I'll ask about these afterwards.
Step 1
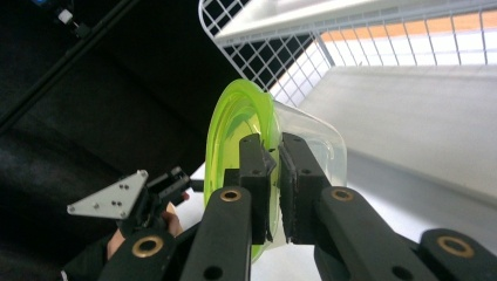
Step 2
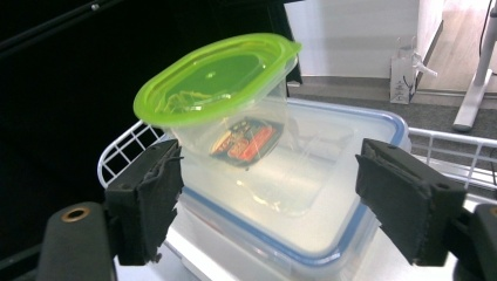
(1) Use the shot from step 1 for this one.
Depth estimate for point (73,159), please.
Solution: 42.3 in
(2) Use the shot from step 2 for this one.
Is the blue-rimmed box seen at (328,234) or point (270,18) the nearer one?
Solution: The blue-rimmed box seen at (328,234)
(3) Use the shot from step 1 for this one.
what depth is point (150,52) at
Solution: 44.6 in
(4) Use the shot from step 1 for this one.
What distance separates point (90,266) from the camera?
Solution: 15.3 in
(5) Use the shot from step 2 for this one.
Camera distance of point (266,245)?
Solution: 5.4 in
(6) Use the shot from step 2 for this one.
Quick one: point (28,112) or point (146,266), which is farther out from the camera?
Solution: Point (28,112)
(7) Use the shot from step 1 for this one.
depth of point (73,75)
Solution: 40.0 in
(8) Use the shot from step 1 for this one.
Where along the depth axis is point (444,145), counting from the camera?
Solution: 10.1 in
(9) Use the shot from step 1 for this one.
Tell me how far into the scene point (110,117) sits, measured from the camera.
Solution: 44.2 in
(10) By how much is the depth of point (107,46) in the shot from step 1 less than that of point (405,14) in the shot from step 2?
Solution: 8.6 in
